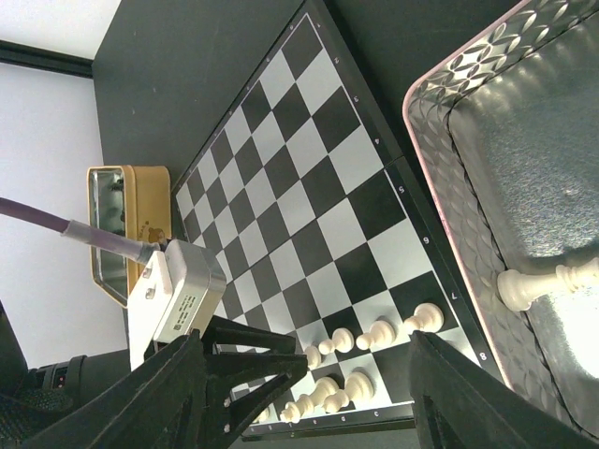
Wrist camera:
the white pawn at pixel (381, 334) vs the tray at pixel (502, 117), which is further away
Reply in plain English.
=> In terms of distance to the camera, between the white pawn at pixel (381, 334) and the tray at pixel (502, 117) the larger belongs to the white pawn.
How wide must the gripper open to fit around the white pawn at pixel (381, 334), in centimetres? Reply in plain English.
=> Measured across, the white pawn at pixel (381, 334) comes to 1.4 cm.
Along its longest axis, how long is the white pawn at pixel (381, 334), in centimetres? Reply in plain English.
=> Tip to tip, the white pawn at pixel (381, 334) measures about 2.1 cm.
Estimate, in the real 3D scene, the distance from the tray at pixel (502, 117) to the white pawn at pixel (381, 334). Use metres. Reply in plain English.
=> The tray at pixel (502, 117) and the white pawn at pixel (381, 334) are 0.134 m apart.
